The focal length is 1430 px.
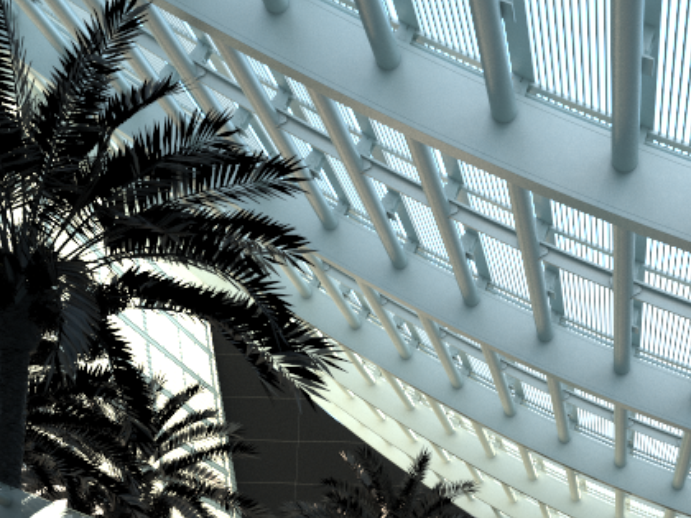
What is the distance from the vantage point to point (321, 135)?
14.6 metres

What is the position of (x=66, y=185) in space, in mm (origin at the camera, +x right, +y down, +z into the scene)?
(-1933, -471, 10660)

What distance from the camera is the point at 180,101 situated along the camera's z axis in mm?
18296

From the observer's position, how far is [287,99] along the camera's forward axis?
1478cm

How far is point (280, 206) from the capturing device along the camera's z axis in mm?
17694

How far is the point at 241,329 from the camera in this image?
12.6 metres

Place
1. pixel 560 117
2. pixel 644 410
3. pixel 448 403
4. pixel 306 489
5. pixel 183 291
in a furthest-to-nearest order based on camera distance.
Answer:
pixel 306 489 > pixel 448 403 > pixel 644 410 > pixel 183 291 > pixel 560 117

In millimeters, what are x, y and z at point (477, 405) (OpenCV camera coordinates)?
(2068, 2238, 22735)

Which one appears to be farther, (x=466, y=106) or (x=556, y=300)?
(x=556, y=300)

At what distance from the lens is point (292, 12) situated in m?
11.5

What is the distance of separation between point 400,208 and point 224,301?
16.5 feet

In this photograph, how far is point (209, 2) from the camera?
38.2ft

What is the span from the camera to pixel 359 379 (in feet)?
96.9

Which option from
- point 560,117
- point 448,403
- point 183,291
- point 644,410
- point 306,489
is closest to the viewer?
point 560,117

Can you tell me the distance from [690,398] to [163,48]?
6684 millimetres

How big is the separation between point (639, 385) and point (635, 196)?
6.08 meters

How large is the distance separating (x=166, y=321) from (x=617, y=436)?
2122 cm

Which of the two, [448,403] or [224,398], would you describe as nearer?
[448,403]

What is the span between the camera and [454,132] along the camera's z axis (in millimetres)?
10982

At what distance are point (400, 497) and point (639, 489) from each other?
8124mm

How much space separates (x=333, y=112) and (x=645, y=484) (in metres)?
10.9

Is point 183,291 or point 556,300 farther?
point 556,300

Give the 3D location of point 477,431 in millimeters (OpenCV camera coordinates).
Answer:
(2378, 3042, 26075)
